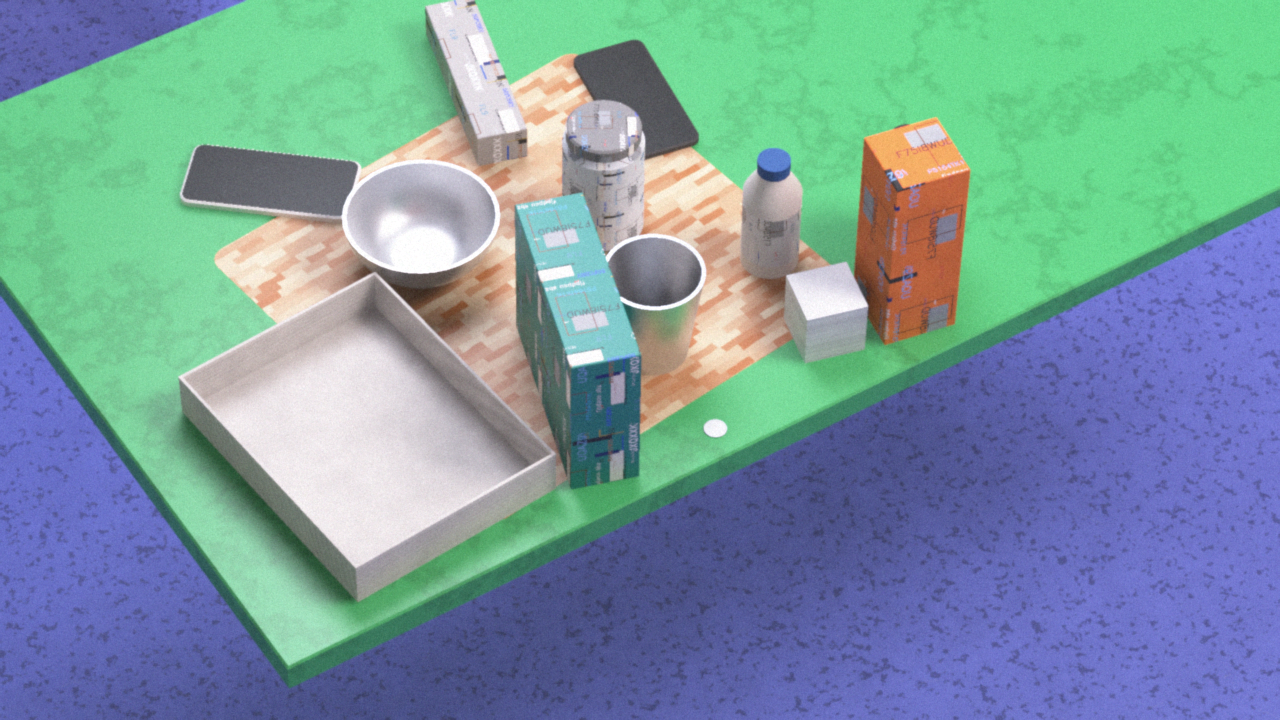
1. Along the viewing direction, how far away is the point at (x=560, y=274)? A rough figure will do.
11 ft
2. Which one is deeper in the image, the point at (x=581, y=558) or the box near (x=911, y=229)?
the point at (x=581, y=558)
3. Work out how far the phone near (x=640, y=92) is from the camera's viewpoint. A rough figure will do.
13 ft
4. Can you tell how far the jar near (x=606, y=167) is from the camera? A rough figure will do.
12 ft
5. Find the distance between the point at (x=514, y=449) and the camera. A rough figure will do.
12 ft
